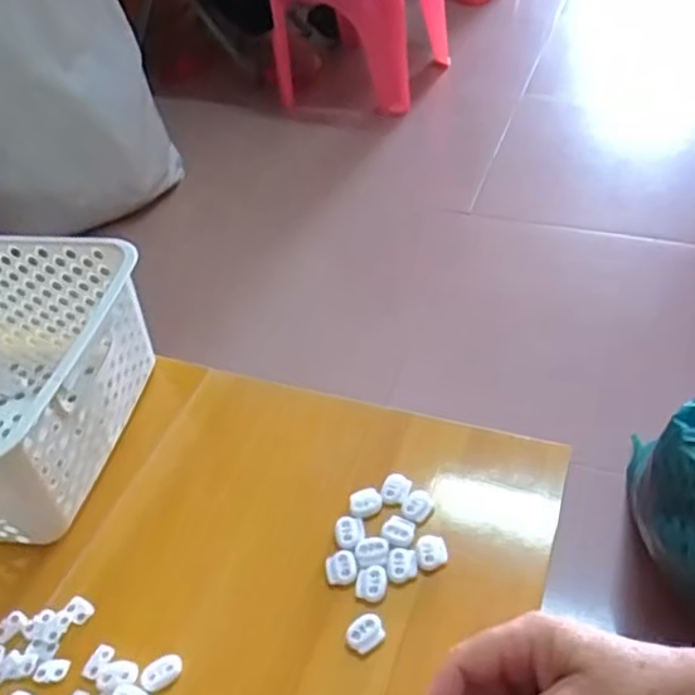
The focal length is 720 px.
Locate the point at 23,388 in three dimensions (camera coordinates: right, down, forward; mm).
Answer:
(-259, 31, 620)

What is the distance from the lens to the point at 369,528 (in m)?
0.497

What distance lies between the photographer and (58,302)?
60.8cm

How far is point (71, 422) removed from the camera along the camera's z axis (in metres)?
0.491

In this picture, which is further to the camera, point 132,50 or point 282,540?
point 132,50

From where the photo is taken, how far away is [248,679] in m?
0.443

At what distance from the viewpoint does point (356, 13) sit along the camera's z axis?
168.8 cm

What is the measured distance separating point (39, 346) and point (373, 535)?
1.128 ft

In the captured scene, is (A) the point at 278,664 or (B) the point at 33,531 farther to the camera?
(B) the point at 33,531

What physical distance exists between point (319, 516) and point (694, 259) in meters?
1.249

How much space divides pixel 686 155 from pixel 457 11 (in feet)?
2.926

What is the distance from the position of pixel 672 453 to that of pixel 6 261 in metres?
0.707

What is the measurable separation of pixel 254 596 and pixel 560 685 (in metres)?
0.216

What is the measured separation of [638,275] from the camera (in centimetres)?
155.5

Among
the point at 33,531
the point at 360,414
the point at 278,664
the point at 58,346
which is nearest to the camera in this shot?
the point at 278,664

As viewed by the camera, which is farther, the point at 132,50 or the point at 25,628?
the point at 132,50

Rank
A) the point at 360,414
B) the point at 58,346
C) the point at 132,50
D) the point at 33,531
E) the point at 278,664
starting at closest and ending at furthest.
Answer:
the point at 278,664
the point at 33,531
the point at 360,414
the point at 58,346
the point at 132,50

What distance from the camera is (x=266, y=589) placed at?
489 millimetres

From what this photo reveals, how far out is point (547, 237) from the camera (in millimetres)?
1572

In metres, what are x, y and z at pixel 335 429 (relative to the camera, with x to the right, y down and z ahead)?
(-0.007, 0.063, 0.562)

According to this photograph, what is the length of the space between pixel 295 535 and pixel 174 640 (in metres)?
0.104

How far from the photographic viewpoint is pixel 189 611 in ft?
1.557

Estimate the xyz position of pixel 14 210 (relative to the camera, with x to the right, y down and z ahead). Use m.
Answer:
(-0.695, -0.293, 1.601)
